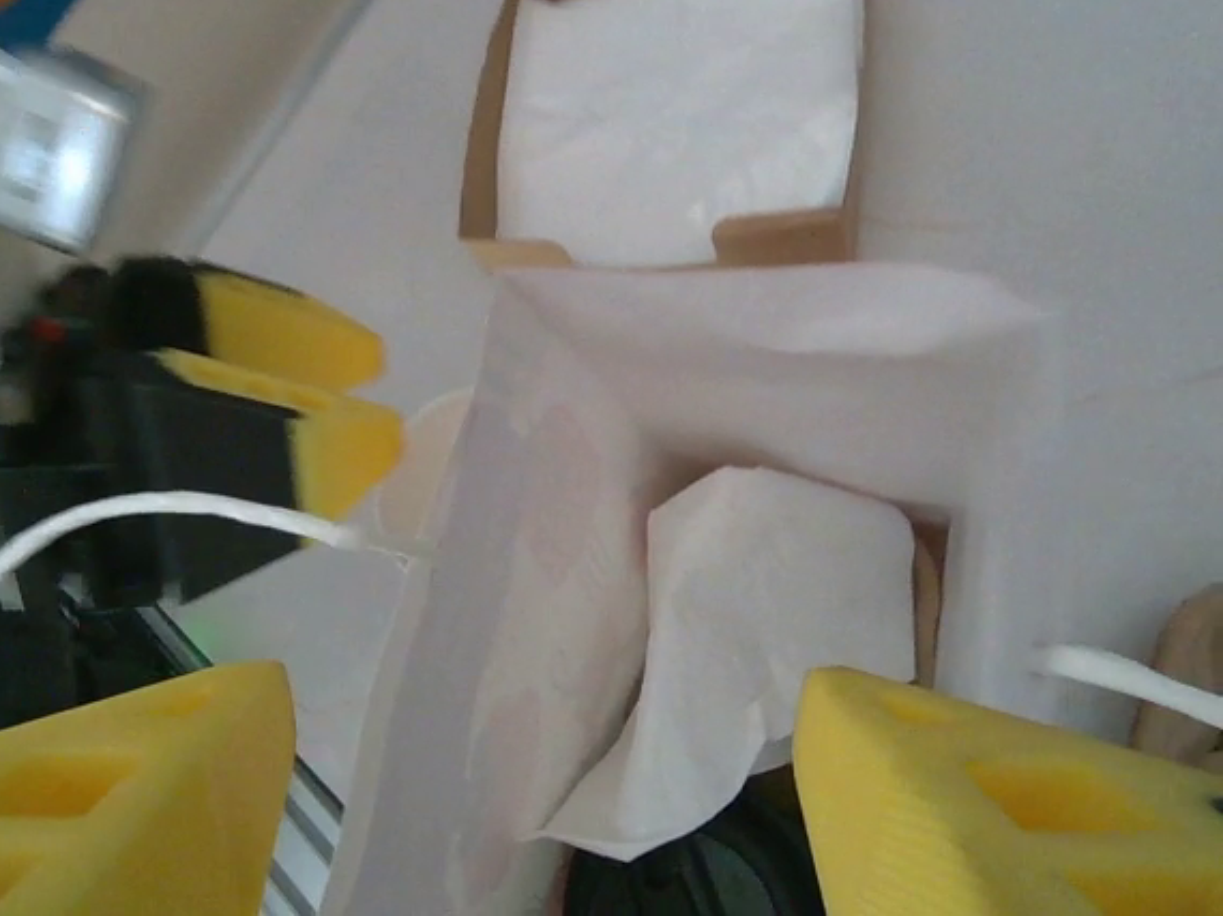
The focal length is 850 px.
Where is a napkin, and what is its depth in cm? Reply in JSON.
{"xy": [773, 618], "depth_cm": 27.4}
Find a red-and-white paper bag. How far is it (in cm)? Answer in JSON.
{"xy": [537, 509], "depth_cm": 23.4}
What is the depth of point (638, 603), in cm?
30.4
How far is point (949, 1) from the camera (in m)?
0.46
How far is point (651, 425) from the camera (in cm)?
27.8
